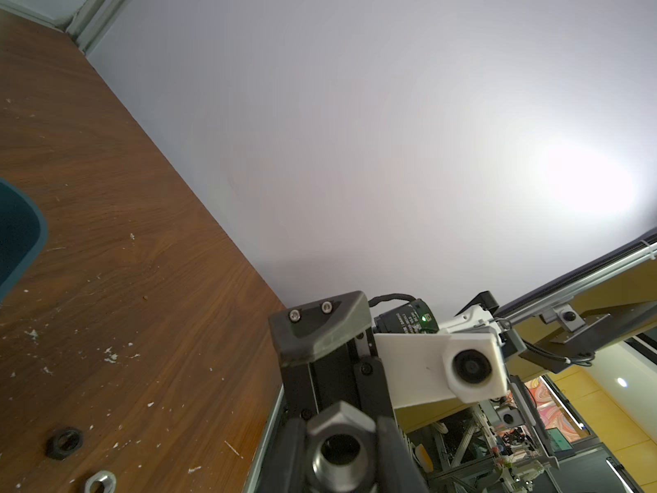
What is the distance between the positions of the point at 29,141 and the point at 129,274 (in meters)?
0.200

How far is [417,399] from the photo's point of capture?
17.2 cm

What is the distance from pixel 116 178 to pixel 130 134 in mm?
142

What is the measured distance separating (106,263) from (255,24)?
0.486 metres

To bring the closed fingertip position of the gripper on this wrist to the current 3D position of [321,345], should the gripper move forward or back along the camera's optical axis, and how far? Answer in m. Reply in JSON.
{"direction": "forward", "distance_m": 0.026}

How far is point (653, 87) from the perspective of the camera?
1.644 feet

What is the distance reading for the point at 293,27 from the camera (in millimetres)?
562

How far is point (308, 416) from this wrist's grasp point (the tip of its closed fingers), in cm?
9.0

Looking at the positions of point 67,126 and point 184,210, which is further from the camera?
point 184,210

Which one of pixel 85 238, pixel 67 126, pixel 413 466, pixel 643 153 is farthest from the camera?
pixel 643 153

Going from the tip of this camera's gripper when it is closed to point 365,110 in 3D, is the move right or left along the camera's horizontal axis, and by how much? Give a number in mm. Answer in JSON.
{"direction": "right", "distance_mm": 73}

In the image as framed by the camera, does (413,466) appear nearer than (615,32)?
Yes

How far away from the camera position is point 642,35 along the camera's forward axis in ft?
1.593

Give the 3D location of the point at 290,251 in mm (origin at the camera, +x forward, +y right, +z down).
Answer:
(672, -90, 16)

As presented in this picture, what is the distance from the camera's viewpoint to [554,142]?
0.542 metres

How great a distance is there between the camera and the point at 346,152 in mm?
600

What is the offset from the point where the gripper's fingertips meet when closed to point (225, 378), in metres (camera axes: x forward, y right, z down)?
(0.330, -0.161, 0.134)

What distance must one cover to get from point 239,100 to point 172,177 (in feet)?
0.672

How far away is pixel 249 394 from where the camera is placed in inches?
17.45

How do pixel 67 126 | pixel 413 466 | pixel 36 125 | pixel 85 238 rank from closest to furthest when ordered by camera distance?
pixel 413 466
pixel 85 238
pixel 36 125
pixel 67 126

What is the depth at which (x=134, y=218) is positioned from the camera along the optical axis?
45.4cm

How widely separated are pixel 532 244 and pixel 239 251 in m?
0.662

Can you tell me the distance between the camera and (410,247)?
25.05 inches

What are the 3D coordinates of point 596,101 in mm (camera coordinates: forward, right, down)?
(516, 499, -251)

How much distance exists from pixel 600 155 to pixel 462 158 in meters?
0.260

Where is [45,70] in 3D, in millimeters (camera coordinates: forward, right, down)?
(485, -450, -261)

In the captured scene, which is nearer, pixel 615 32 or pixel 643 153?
pixel 615 32
